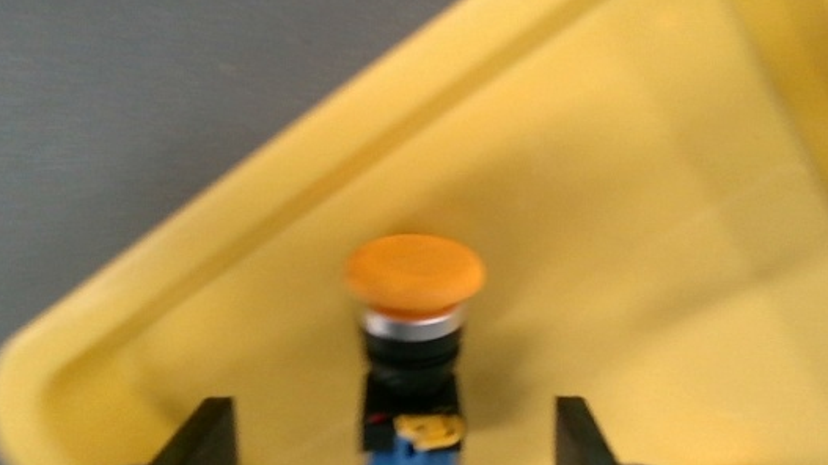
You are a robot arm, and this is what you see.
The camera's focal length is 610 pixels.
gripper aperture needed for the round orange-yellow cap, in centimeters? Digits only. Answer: 3.7
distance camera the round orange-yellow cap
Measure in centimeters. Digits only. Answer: 16.0
